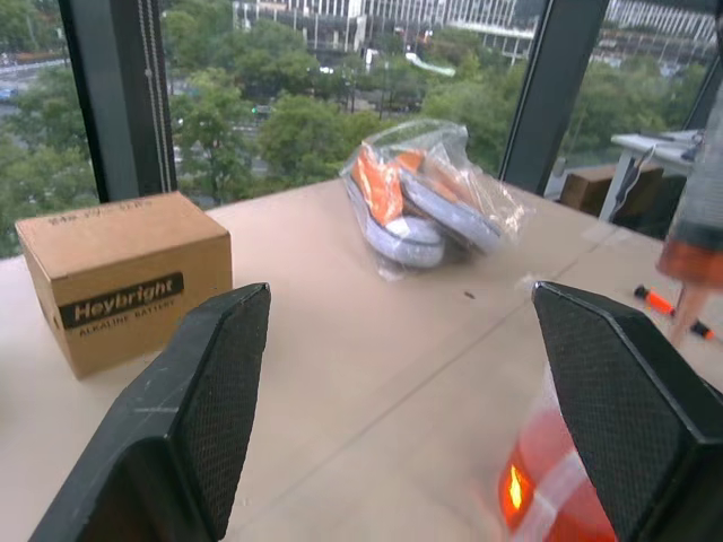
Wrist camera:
Looking at pixel (215, 385) and pixel (506, 479), the one further back is pixel (506, 479).
Compared with pixel (290, 496), pixel (504, 200) is farther from the lens by 26.1 cm.
Measured from the camera, pixel (312, 443) is 30.1 cm away.
Measured point to point, pixel (215, 385) and pixel (312, 443) are 25.4 cm apart.
